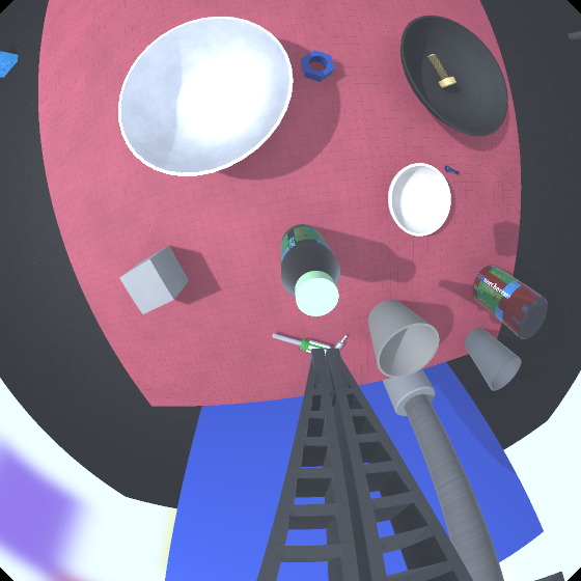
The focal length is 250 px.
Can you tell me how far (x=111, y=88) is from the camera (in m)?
0.186

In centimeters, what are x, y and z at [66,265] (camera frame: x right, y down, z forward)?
(-129.9, -14.8, 103.5)

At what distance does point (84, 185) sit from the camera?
0.240 meters

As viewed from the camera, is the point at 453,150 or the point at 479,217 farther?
the point at 479,217

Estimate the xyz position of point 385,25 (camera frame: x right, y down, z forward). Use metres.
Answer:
(0.118, -0.329, 0.166)

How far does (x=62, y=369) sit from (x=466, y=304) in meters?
2.542

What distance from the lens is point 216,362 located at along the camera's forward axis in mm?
372

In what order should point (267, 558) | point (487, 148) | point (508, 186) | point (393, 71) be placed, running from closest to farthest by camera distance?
point (267, 558) → point (393, 71) → point (487, 148) → point (508, 186)

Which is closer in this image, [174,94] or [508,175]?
[174,94]

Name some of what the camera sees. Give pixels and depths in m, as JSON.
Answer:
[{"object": "bottle", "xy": [310, 267], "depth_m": 0.183}, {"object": "screwdriver", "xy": [303, 343], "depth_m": 0.343}, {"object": "bowl", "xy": [419, 199], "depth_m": 0.268}, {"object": "nut", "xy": [320, 59], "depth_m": 0.190}, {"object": "cup", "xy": [404, 344], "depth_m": 0.325}, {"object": "bolt", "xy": [450, 169], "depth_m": 0.247}]

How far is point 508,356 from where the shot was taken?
10.86 inches

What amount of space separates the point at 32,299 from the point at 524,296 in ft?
7.724

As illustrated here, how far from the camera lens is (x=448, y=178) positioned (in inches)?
10.16

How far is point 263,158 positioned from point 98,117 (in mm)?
242

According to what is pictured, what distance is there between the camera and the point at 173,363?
0.373 meters

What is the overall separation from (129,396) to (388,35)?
2.196 m

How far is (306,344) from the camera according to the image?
342mm

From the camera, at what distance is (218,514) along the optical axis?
0.367m
